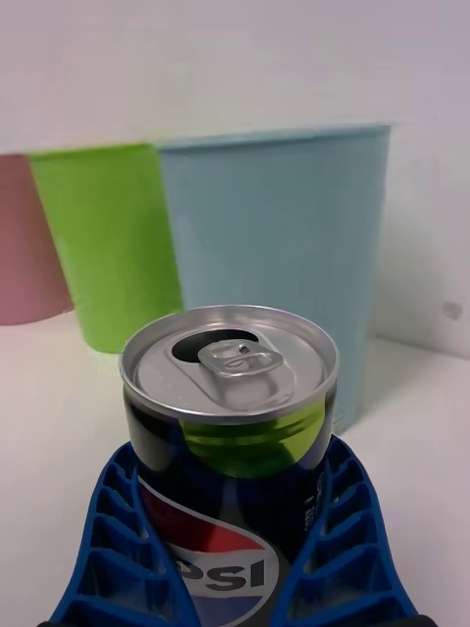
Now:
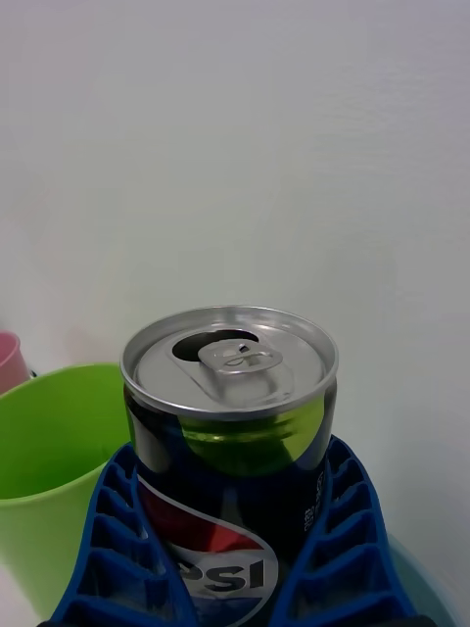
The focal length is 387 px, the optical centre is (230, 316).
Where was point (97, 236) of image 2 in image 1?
[124, 43]
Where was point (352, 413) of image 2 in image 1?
[321, 120]
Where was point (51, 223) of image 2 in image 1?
[80, 47]
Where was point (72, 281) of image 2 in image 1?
[97, 101]
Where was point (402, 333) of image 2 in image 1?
[353, 32]
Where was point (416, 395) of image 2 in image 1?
[362, 80]
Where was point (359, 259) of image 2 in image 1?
out of view
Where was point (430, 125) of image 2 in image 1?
out of view
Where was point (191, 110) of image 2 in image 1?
out of view
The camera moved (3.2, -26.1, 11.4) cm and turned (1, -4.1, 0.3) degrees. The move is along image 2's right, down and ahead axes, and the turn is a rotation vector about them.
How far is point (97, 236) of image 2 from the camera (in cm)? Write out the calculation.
In image 1: (124, 43)
Lens distortion: too large to triangulate
Depth ≈ 38.9 cm
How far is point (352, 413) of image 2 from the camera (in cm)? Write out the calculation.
In image 1: (321, 120)
Lens distortion: small
Corrected for the turn = (321, 120) rotated by (-1, 4.1, -0.3) degrees = (349, 124)
Disparity in y = 124 − 413 = -289 px
Pixels from centre = 124 − 316 = -192 px
Depth = (focal length × move down − pixels from centre × move ahead) ÷ disparity = (387 × (-26.1) − (-192) × 11.4) ÷ (-289) = (-10100.7 − (-2188.8)) ÷ (-289) = -7911.9 ÷ (-289) = 27.4 cm
